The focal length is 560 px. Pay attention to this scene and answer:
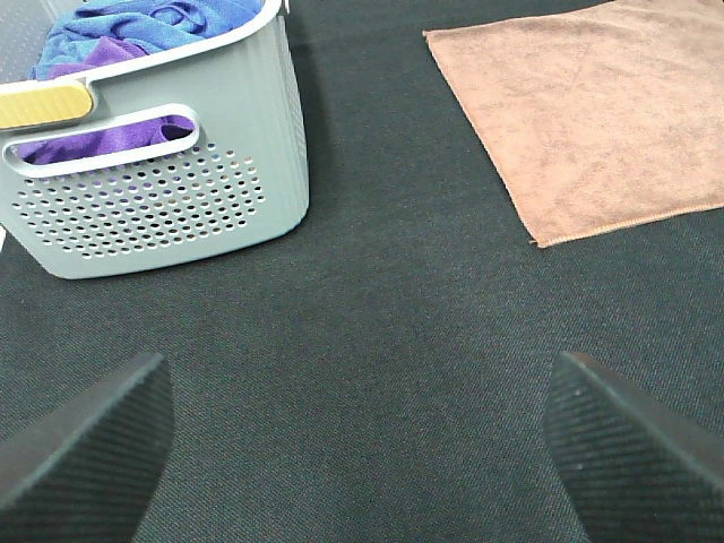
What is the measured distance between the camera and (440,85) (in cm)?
60.1

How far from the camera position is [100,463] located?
8.9cm

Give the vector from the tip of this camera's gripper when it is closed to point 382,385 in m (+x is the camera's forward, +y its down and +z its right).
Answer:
(0.267, 0.064, 0.016)

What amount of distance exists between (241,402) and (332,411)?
64mm

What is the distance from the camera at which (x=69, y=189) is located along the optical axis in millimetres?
382

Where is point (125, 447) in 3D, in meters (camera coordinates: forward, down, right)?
(0.098, 0.035, -0.041)

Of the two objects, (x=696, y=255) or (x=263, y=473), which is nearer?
(x=263, y=473)

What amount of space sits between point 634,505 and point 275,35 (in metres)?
0.342

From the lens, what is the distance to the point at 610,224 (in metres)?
0.458

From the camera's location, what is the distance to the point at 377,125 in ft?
1.866

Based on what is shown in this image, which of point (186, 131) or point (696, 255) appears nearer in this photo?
point (186, 131)

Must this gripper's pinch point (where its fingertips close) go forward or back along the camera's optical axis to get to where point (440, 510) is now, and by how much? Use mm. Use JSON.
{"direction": "forward", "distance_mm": 213}

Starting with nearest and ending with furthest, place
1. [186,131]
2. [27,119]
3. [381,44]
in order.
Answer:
[27,119] → [186,131] → [381,44]

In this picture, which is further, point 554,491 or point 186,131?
point 186,131

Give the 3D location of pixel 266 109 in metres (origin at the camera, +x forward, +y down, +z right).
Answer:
(0.381, -0.094, -0.064)

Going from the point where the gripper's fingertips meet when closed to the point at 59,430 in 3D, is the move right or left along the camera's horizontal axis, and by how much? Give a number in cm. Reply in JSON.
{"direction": "left", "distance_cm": 4.5}

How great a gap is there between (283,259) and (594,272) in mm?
247

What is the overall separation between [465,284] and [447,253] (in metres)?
0.033

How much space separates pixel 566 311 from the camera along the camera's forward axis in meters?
0.410

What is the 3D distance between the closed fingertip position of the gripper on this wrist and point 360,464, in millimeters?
257

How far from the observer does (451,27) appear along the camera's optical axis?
0.671 m

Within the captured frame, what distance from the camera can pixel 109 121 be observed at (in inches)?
13.53

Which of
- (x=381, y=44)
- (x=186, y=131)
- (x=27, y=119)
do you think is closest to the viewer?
(x=27, y=119)

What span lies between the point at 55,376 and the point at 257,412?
160mm

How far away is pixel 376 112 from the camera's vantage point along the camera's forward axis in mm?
582

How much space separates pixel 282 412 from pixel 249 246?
156 millimetres

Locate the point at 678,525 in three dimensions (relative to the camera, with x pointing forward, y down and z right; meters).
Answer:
(0.077, 0.038, 0.044)
